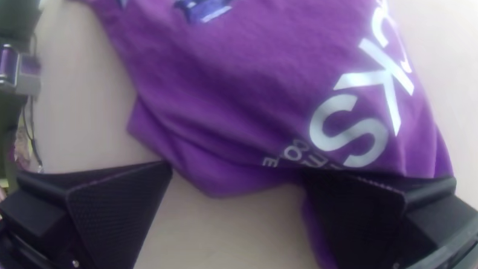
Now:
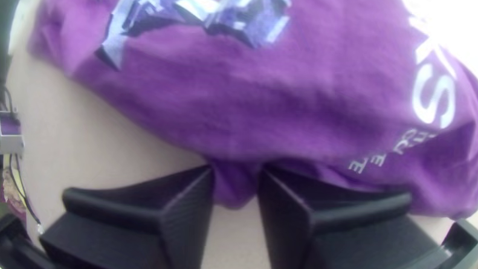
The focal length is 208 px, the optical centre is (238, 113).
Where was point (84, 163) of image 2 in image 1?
[97, 87]
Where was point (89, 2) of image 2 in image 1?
out of view
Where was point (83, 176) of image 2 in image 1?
[93, 101]
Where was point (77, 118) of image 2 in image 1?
[100, 47]
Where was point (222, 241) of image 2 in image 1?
hidden
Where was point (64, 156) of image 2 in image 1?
[79, 85]
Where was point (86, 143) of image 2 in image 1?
[103, 67]
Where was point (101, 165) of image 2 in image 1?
[114, 86]
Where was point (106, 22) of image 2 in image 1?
out of view
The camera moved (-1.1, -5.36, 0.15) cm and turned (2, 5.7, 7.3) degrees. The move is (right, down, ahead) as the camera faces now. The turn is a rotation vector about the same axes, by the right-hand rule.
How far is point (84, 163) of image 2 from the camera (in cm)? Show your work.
Match in image 1: (97, 87)
Lens distortion: too large to triangulate
Estimated depth ≈ 17.0 cm
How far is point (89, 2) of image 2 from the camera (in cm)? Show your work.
Match in image 1: out of view, so can't triangulate
Estimated depth ≈ 13.2 cm
